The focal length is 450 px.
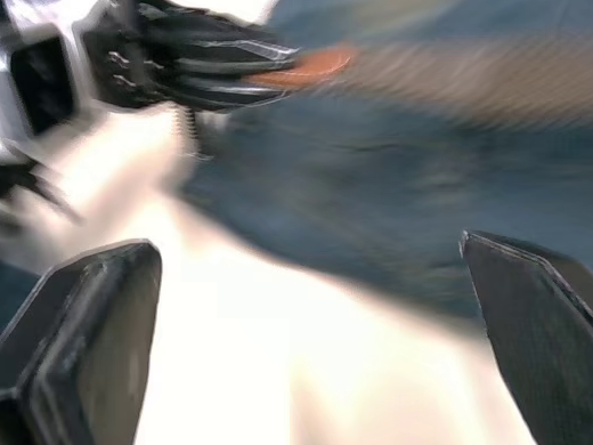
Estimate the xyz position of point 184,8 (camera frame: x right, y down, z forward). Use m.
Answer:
(-0.051, -0.096, 0.200)

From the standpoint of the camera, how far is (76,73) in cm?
20.1

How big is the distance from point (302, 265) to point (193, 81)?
4.31 inches

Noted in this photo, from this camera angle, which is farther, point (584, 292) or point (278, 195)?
point (278, 195)

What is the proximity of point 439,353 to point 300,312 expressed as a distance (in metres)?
0.077

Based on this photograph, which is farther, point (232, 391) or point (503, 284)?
point (232, 391)

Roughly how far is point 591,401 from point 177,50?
7.60 inches

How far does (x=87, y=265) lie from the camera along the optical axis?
71 millimetres

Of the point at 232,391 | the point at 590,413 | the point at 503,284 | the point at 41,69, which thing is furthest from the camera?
the point at 232,391

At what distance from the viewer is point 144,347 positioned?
0.082 m

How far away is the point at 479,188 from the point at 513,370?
0.423 feet

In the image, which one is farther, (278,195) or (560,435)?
(278,195)

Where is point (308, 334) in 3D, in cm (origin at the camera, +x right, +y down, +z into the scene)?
(0.6, 5.5, 22.2)

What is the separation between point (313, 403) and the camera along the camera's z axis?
0.201 metres

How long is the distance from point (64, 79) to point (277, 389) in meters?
0.171

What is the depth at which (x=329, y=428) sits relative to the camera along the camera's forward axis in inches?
7.50

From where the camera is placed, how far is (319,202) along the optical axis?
0.259 meters

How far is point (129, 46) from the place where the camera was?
0.203 metres

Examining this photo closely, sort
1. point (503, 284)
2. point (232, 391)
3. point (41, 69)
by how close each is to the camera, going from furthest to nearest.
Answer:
1. point (232, 391)
2. point (41, 69)
3. point (503, 284)

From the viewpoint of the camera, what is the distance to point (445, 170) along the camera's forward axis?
0.700ft

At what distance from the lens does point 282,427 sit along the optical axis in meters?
0.204

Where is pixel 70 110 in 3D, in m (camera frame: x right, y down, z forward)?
(-0.101, -0.050, 0.198)
